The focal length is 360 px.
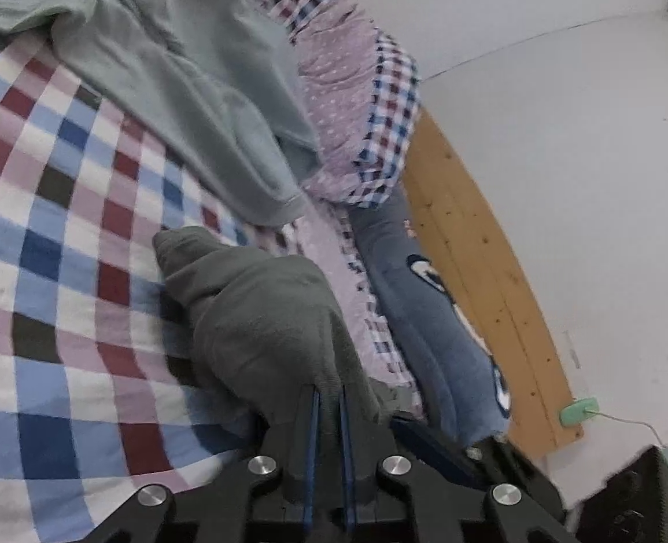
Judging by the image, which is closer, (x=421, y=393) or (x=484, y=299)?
(x=421, y=393)

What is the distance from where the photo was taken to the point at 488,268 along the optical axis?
41.17 inches

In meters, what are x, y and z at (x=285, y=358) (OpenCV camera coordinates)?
(-0.019, 0.034, 0.135)

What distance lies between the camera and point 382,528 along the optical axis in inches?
2.52

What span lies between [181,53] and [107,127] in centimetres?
20.0

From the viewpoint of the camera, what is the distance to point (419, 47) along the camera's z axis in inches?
49.67

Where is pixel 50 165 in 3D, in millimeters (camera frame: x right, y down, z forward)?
(-168, -68, 156)

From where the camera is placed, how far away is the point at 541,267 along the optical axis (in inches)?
39.96

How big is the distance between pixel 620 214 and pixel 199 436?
1355 mm

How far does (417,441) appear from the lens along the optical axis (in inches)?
5.96

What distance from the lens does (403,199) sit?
3.614ft

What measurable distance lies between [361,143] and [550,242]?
738 mm

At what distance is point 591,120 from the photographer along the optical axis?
41.48 inches

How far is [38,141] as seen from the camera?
150 mm

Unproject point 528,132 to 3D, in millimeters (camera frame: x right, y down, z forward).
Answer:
(750, -553, 1156)

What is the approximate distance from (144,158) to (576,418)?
1121 mm

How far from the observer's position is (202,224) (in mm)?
291

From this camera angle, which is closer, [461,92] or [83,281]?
[83,281]

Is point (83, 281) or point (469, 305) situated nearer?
point (83, 281)

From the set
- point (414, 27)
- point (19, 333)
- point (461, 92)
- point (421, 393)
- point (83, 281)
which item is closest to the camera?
point (19, 333)

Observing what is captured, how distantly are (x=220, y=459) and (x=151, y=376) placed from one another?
0.195 feet

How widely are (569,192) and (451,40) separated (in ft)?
2.659

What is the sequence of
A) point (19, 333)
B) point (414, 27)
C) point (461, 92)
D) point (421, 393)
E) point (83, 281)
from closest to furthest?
1. point (19, 333)
2. point (83, 281)
3. point (421, 393)
4. point (414, 27)
5. point (461, 92)
